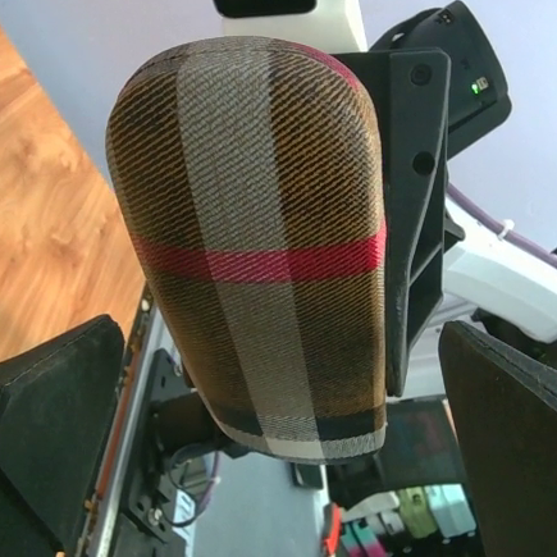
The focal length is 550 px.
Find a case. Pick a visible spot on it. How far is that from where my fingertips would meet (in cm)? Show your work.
Where the fingertips would meet: at (279, 324), depth ≈ 14.9 cm
Case: at (261, 250), depth ≈ 12.1 cm
Forward = object depth - fingertip depth = 12.1 - 14.9 = -2.8 cm
Right of the fingertips ≈ -0.4 cm
Down from the fingertips ≈ -2.0 cm
Straight-line distance = √(forward² + right² + down²) = √((-2.8)² + (-0.4)² + (-2.0)²) = 3.5 cm
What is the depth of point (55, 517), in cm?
10.6
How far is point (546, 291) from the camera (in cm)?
41.7
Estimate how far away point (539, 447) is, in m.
0.09
